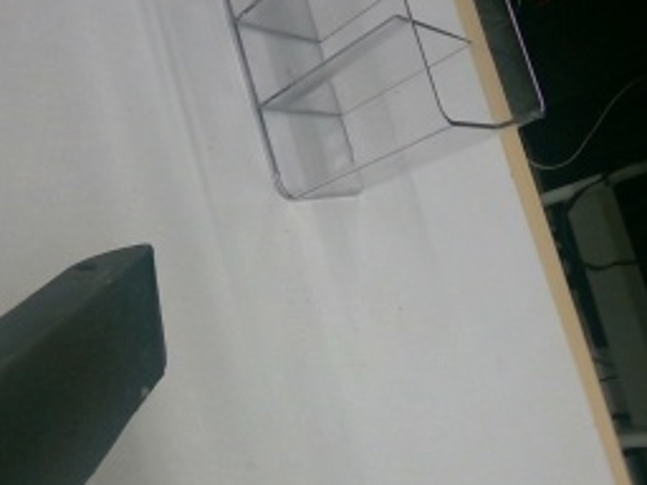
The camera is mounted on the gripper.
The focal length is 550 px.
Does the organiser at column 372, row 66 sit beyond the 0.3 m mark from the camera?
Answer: no
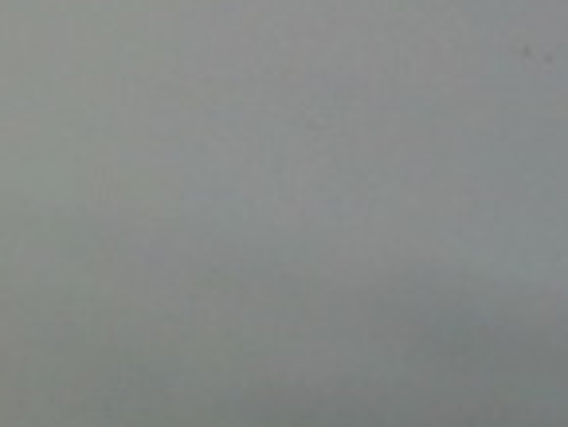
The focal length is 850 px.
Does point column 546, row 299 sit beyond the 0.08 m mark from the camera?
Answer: yes
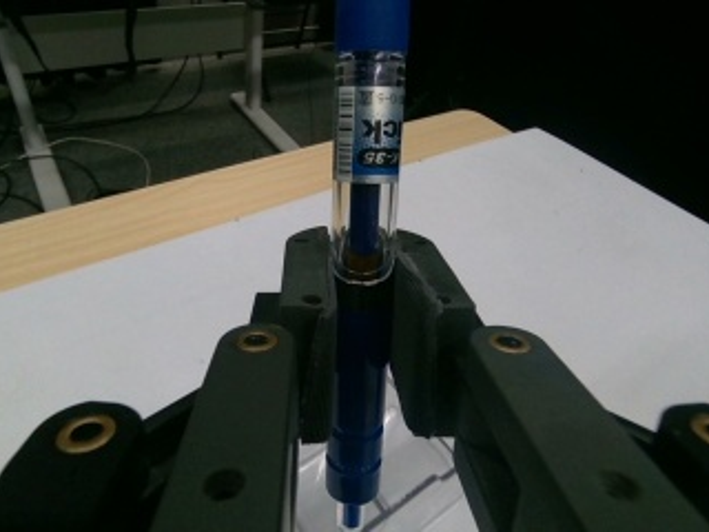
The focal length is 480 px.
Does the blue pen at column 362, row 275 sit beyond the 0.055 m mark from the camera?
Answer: yes
